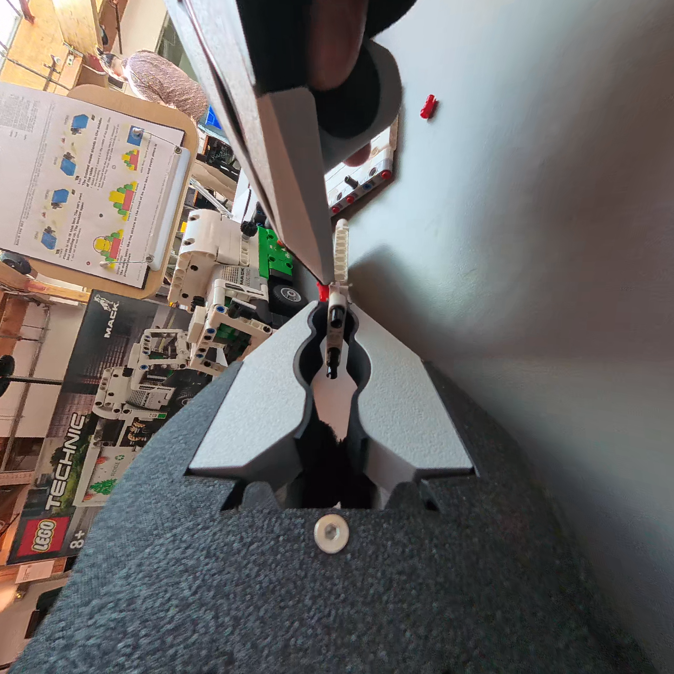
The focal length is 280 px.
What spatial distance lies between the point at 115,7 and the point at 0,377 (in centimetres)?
668.2

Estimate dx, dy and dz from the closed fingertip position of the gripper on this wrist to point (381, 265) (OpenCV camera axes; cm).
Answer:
(2.6, -2.8, 1.4)

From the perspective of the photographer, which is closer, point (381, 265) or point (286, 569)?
point (286, 569)

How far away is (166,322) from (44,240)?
27.4cm

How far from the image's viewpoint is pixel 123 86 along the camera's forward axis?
16.385ft

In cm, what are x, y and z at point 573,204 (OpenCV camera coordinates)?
(7.6, -4.2, 9.1)

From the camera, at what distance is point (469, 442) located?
0.070 metres

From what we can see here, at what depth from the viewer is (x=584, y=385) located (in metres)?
0.079

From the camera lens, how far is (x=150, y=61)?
6.383ft

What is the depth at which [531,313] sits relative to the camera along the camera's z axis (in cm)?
9.4

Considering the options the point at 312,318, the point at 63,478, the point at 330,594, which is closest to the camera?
the point at 330,594

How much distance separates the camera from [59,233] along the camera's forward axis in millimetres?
493

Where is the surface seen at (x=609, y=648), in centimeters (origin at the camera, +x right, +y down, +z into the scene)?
(3.9, 4.5, 4.1)

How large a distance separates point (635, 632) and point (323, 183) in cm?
13.8

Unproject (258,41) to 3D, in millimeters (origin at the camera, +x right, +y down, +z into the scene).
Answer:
(-18, -67, 64)

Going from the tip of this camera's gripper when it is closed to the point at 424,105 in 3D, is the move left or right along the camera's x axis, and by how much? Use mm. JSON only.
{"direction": "right", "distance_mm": 48}

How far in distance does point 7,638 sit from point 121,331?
708.1 cm

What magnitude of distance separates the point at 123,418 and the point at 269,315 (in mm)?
362

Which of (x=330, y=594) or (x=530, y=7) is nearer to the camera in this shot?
(x=330, y=594)

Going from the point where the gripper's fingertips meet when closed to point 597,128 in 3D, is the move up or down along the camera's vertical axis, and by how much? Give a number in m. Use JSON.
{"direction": "up", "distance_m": 0.052}

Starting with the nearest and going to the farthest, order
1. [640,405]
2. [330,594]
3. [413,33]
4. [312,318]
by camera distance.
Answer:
[330,594] → [640,405] → [312,318] → [413,33]

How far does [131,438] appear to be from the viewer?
1.365 feet

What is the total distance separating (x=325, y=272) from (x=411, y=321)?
0.051 meters

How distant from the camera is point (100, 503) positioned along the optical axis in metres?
0.387

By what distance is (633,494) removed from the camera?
68 mm

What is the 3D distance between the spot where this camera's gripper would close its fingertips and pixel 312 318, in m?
0.036

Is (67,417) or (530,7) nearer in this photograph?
(530,7)
